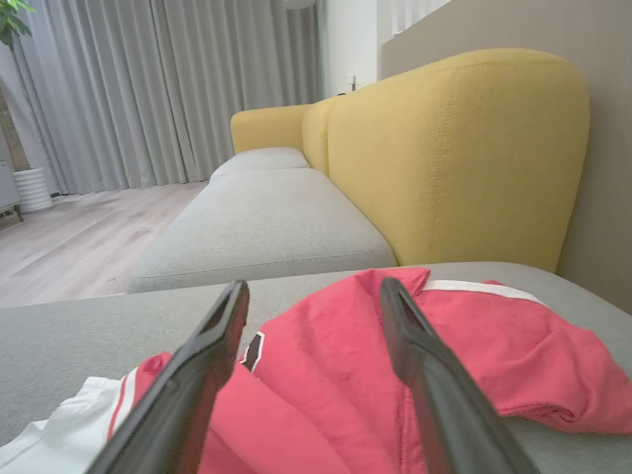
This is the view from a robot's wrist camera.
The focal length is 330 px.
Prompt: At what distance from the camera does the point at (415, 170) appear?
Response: about 0.619 m

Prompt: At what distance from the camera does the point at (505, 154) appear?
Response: about 0.558 m

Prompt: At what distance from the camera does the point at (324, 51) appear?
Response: about 3.217 m

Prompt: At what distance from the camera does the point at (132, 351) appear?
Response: about 0.314 m

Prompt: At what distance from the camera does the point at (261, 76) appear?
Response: about 3.469 m

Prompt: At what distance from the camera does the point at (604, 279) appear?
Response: about 0.581 m

